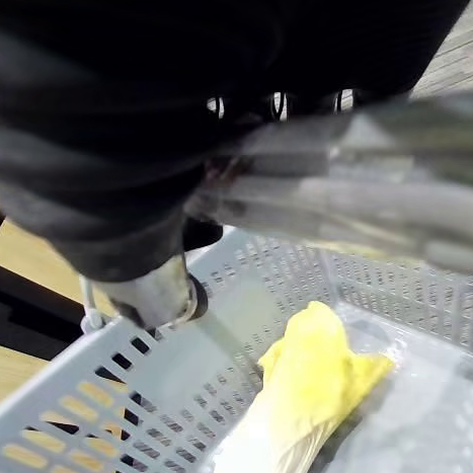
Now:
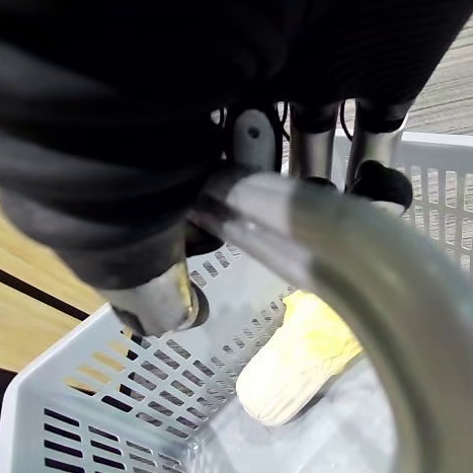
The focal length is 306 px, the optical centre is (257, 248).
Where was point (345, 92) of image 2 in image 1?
on the gripper
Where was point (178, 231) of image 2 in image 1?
on the gripper
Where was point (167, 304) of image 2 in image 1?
on the gripper
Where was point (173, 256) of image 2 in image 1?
on the gripper
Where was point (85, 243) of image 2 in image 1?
on the gripper
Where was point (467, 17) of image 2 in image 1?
on the gripper
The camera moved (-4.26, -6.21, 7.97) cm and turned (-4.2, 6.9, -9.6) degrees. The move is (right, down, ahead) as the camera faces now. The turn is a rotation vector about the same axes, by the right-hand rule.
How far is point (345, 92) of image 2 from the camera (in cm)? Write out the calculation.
Same point in image 1: it moves with the camera, so can't triangulate
Depth by eye ~ 7.8 cm
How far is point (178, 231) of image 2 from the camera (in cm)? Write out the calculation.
Same point in image 1: it moves with the camera, so can't triangulate
Depth by eye ~ 7.5 cm
